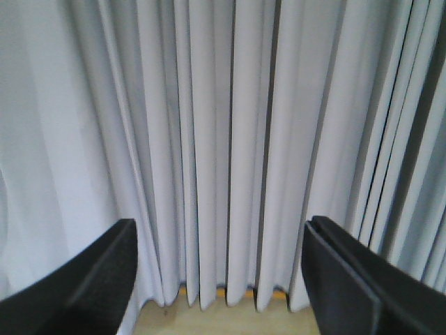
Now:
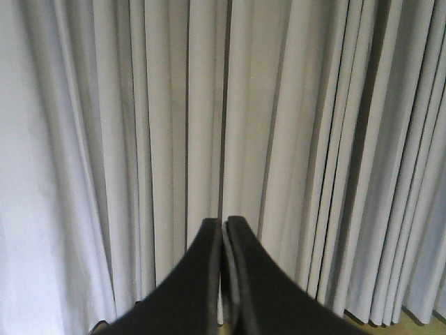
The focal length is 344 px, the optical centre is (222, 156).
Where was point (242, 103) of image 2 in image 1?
[288, 104]
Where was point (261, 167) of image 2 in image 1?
[306, 166]
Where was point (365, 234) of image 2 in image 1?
[414, 234]
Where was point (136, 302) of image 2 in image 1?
[181, 283]
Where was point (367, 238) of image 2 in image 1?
[416, 238]
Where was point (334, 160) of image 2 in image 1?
[386, 163]
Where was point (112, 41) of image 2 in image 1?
[157, 44]
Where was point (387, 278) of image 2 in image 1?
[435, 278]
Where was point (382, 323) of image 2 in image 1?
hidden
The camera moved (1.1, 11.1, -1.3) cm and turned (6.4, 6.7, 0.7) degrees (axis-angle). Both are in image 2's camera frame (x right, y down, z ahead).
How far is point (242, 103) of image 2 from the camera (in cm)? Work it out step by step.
Same point in image 1: (288, 104)
Lens distortion: small
With the camera's turn undone = (288, 104) rotated by (-6.4, -6.7, -0.7) degrees = (246, 143)
Parallax in y = 143 - 103 = 40 px
Pixels from centre = 143 - 156 = -13 px
Depth = (focal length × move down - pixels from centre × move ahead) / parallax = (344 × 11.1 - (-13) × (-1.3)) / 40 = (3818.4 - 16.9) / 40 = 3801.5 / 40 = 95.0 cm
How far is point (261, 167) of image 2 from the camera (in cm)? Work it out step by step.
Same point in image 1: (306, 166)
Lens distortion: small
With the camera's turn undone = (306, 166) rotated by (-6.4, -6.7, -0.7) degrees = (265, 203)
Parallax in y = 203 - 167 = 36 px
Pixels from centre = 203 - 156 = 47 px
Depth = (focal length × move down - pixels from centre × move ahead) / parallax = (344 × 11.1 - 47 × (-1.3)) / 36 = (3818.4 - (-61.1)) / 36 = 3879.5 / 36 = 107.8 cm
